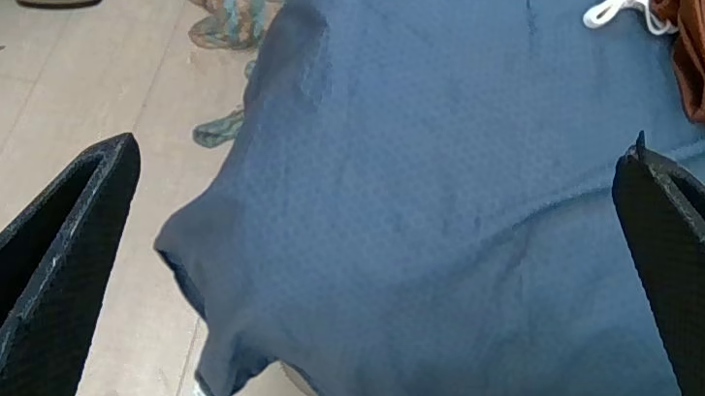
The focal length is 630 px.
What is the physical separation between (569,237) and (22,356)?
0.383 m

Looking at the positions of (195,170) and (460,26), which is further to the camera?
(195,170)

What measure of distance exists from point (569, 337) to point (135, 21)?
88.7 centimetres

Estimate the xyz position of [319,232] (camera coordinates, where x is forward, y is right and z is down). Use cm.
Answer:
(39.7, -2.2, 2.2)

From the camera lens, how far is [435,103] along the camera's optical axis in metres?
0.428

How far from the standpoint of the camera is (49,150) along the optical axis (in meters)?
0.931

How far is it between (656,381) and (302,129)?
277 millimetres

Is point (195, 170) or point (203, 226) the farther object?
point (195, 170)

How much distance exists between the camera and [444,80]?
0.436m

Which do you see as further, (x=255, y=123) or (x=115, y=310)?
(x=115, y=310)

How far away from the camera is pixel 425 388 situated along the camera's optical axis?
0.419 m

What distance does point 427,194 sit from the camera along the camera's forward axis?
1.332 feet

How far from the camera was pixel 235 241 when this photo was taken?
16.20 inches

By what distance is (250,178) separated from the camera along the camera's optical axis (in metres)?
0.409

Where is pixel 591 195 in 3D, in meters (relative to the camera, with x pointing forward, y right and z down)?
(0.427, 0.158, -0.002)

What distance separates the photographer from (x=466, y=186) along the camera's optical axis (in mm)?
411

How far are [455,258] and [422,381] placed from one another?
0.283 ft
